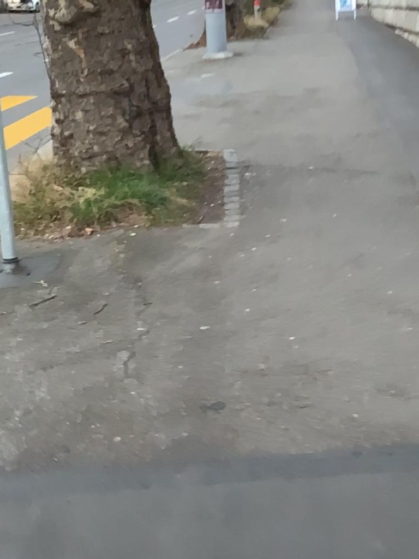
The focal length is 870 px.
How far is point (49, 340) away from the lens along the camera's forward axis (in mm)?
3921

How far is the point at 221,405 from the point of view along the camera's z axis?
3.22 metres

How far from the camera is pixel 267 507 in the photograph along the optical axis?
258cm

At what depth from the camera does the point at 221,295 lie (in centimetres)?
427

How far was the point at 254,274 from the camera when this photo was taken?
4.50 metres

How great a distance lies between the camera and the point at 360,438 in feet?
9.48

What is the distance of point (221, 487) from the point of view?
2.72 m

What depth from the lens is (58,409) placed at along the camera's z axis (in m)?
3.31

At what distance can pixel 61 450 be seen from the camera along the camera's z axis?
3.04m
